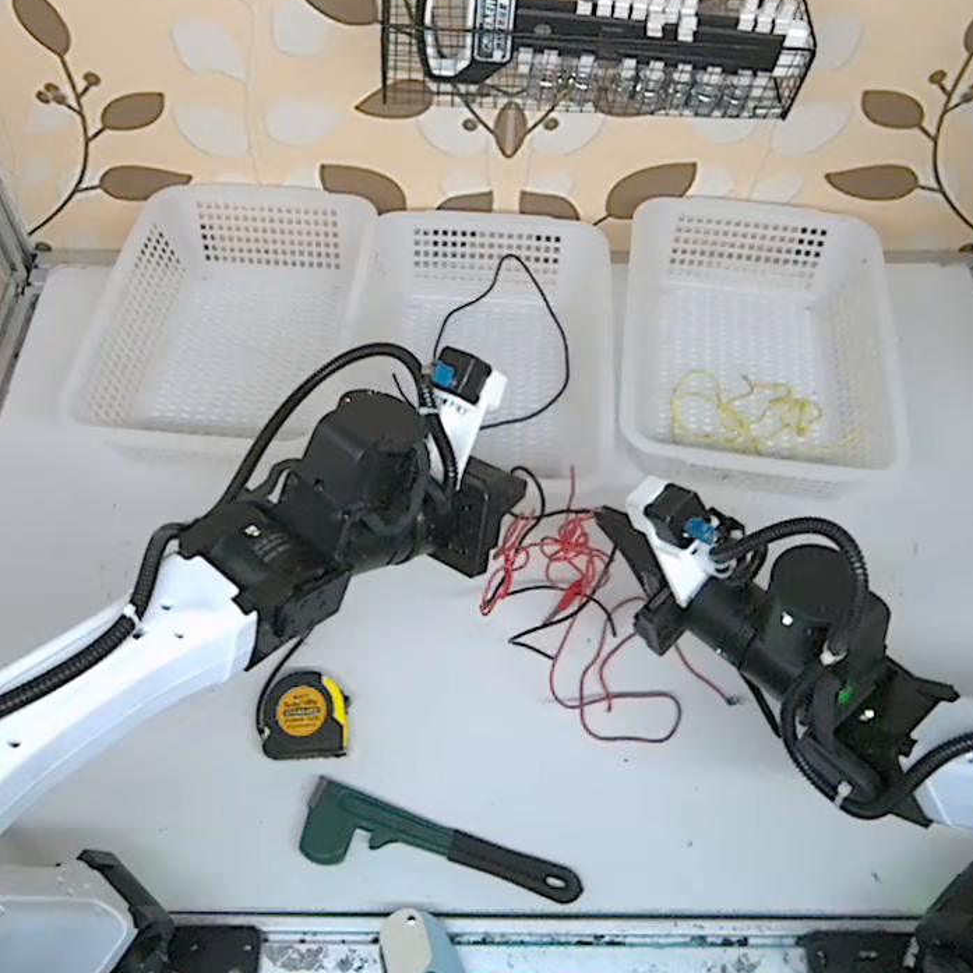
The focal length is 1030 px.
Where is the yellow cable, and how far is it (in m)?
(764, 418), 1.058 m
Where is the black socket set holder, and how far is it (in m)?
(475, 17), 0.853 m
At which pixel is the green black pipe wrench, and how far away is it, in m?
(338, 811), 0.819 m
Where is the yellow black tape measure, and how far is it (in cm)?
(309, 715), 85.2 cm
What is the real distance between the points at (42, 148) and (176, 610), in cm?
77.7
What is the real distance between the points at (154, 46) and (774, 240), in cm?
69.3
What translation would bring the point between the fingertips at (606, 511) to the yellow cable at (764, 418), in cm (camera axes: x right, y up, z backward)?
20.3, 5.9, -25.5
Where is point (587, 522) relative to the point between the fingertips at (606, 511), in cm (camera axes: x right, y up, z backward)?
-1.3, -1.1, -1.4
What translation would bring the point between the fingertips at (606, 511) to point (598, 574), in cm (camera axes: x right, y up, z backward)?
0.4, -6.4, -7.0
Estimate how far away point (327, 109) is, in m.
1.100
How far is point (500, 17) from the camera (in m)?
0.850
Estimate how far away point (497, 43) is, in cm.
87.1
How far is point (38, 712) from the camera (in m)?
0.466
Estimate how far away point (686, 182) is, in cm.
117.4
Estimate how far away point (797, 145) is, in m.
1.138
